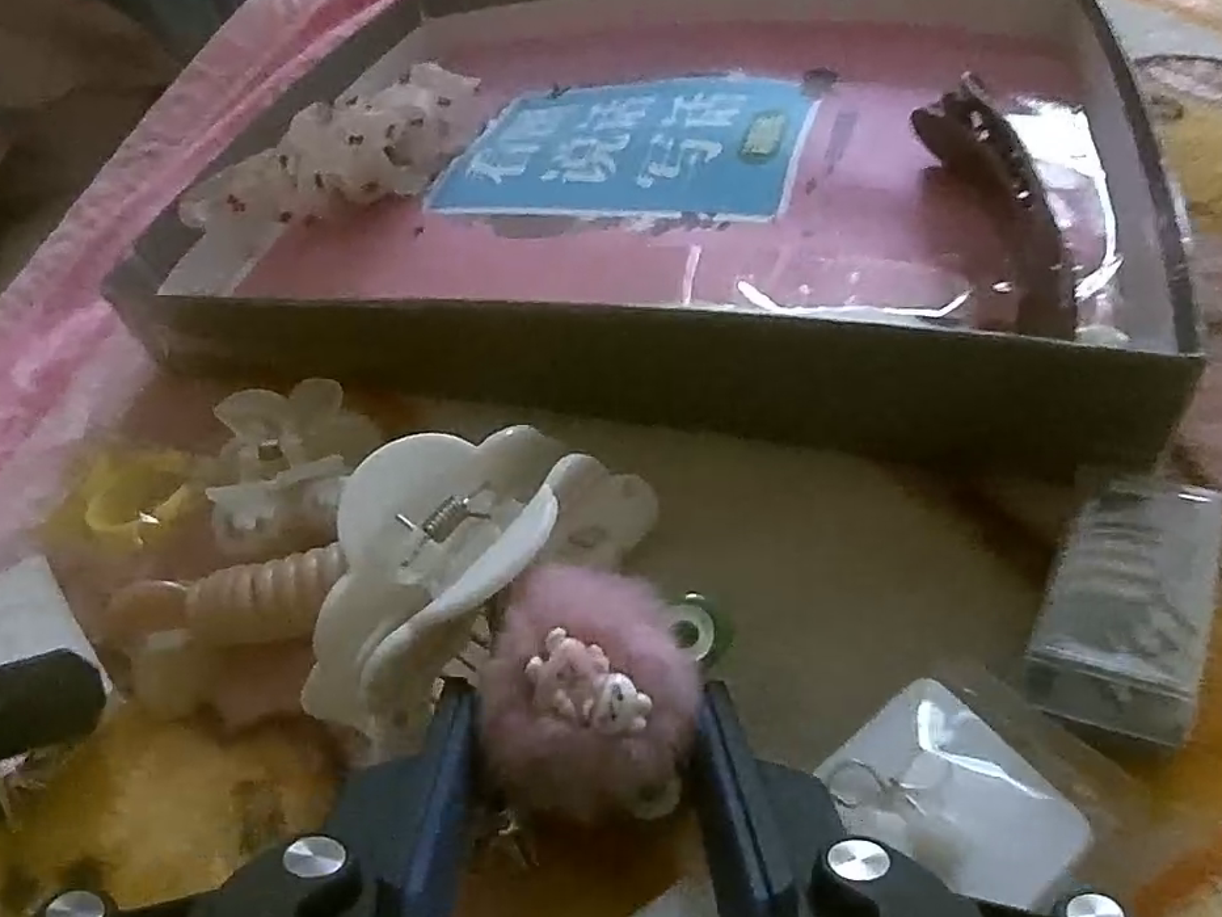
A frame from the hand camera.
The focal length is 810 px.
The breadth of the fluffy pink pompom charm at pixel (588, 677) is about 3 cm.
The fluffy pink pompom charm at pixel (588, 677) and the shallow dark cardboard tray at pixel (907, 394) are 8 cm apart.
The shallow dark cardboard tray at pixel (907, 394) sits 14 cm from the camera.
